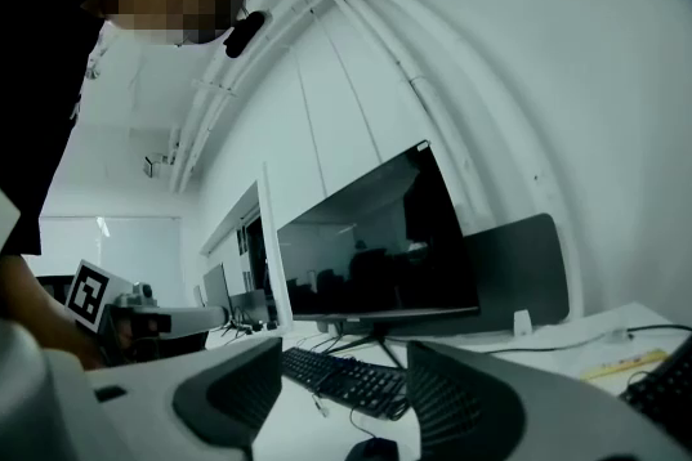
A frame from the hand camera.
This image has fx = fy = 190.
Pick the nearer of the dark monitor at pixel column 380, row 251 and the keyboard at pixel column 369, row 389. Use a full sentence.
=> The dark monitor at pixel column 380, row 251 and the keyboard at pixel column 369, row 389 differ in depth, and the closer of them is the keyboard.
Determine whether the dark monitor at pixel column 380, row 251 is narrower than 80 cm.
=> Yes.
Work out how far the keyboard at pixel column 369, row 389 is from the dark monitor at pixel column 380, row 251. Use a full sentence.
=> In the real scene, the keyboard at pixel column 369, row 389 and the dark monitor at pixel column 380, row 251 are separated by 28.9 cm, point to point.
